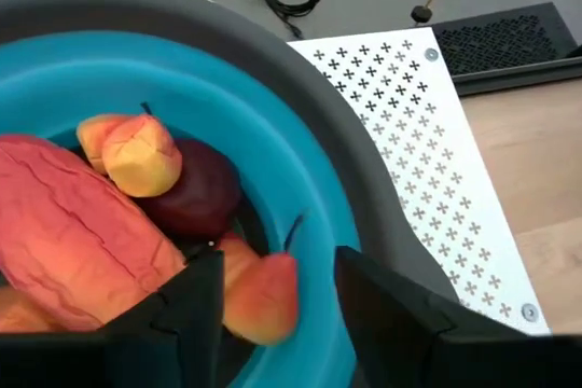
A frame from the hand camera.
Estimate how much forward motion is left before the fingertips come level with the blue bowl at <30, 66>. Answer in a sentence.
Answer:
The forward offset of the blue bowl at <30, 66> from the gripper's fingertips along the tool axis is 0.047 metres.
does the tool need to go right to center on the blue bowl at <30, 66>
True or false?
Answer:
False
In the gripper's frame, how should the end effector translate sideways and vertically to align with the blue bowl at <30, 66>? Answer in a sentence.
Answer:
The alignment correction needed for the blue bowl at <30, 66> in the gripper's own frame is 0.094 metres left and 0.057 metres up.
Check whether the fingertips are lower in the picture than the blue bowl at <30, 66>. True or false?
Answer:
True.
